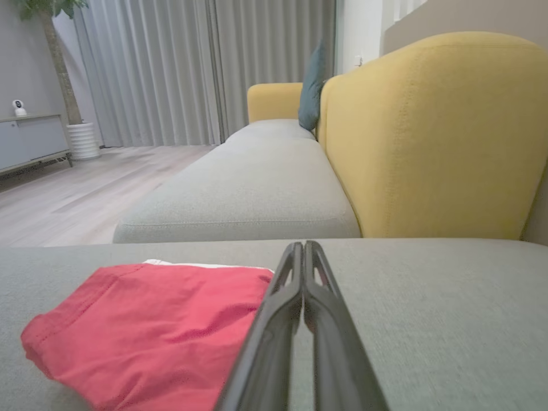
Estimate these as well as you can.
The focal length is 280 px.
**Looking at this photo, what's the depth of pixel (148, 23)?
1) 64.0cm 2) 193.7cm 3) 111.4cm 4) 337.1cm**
4

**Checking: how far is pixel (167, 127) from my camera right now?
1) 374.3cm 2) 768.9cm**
1

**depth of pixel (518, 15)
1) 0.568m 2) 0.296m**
1

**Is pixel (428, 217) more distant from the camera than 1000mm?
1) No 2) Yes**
1

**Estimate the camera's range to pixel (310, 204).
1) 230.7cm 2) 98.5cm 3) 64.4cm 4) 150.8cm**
3

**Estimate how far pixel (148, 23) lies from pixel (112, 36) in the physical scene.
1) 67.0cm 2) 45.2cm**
2

